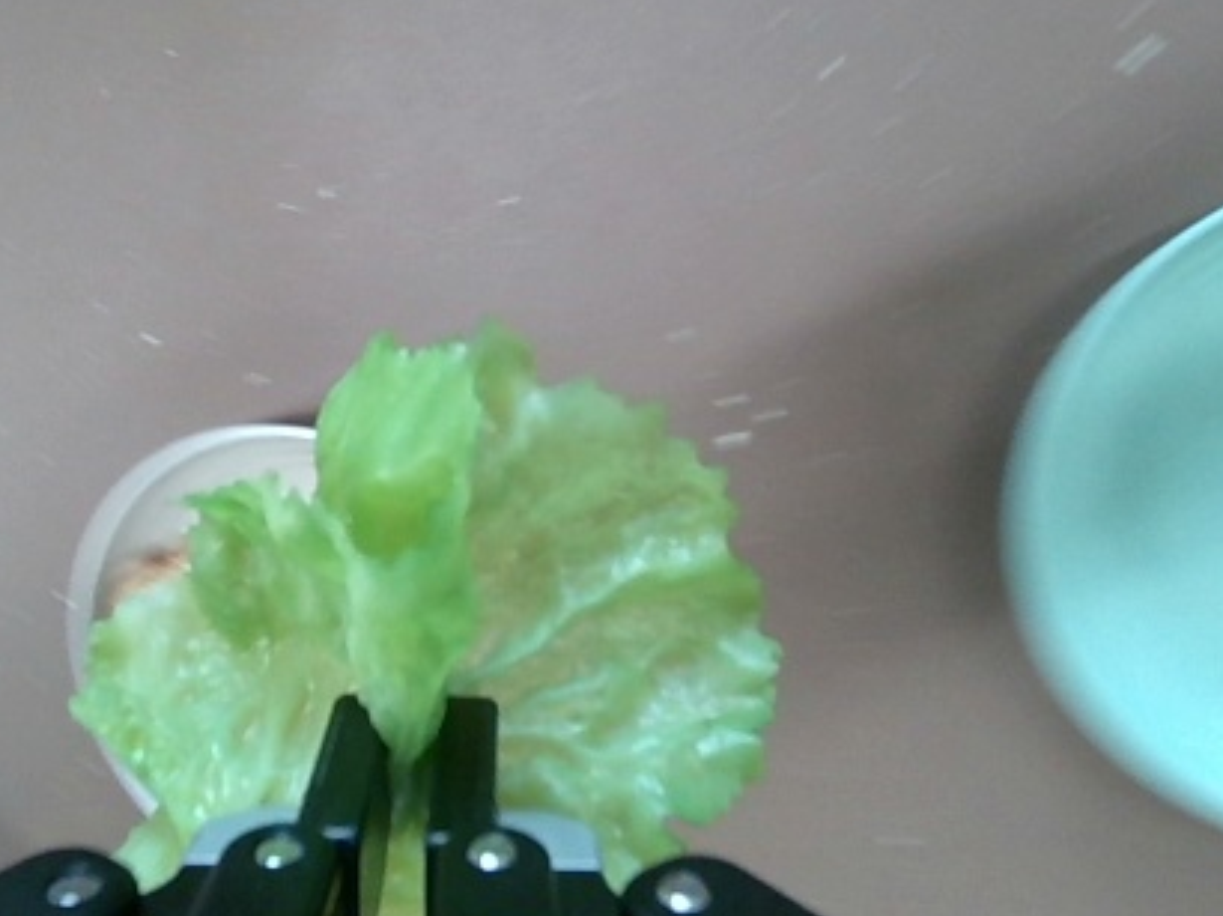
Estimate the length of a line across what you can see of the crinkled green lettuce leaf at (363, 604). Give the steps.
True span ≈ 9.7 cm
Edge pixels: (120, 606), (758, 602)
Span in the image = √((758 − 120)² + (606 − 602)²) = 638 px
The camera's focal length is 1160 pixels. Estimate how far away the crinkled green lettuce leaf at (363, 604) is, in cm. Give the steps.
Depth = focal length × true span ÷ span in the image = 1160 × 9.7 ÷ 638 = 17.6 cm
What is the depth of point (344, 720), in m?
0.149
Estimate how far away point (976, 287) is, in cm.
34.2
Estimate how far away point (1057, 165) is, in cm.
32.7
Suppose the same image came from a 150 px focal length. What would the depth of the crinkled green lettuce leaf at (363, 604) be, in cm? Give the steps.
Depth = focal length × true span ÷ span in the image = 150 × 9.7 ÷ 638 = 2.3 cm
